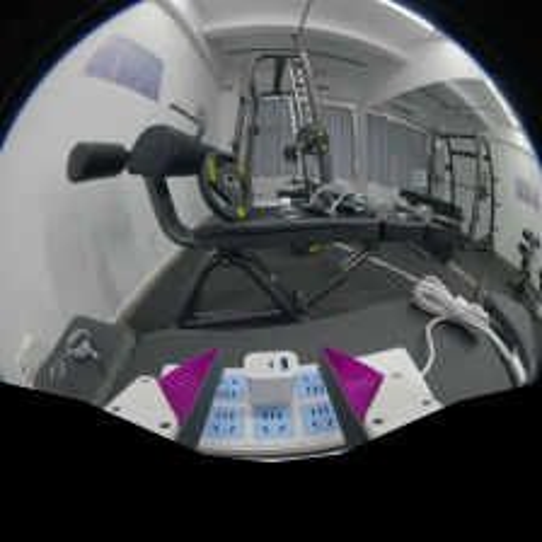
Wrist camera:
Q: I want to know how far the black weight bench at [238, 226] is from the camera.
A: 62.9 cm
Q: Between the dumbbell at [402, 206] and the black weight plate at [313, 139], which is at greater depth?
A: the black weight plate
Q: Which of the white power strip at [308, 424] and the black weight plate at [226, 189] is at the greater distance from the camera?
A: the black weight plate
